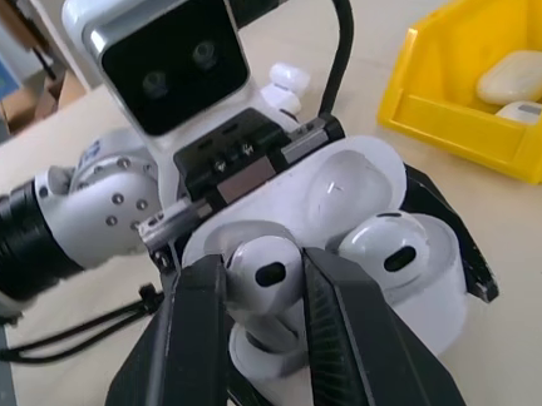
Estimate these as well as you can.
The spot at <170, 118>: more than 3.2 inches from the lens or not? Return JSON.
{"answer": true}
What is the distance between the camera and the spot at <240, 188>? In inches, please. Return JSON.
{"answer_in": 6.3}
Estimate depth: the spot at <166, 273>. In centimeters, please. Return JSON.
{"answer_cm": 16.2}
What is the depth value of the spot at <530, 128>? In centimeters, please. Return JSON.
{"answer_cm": 28.5}
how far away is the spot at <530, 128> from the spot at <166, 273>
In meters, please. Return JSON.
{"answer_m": 0.225}
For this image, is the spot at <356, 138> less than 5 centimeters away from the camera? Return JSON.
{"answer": false}
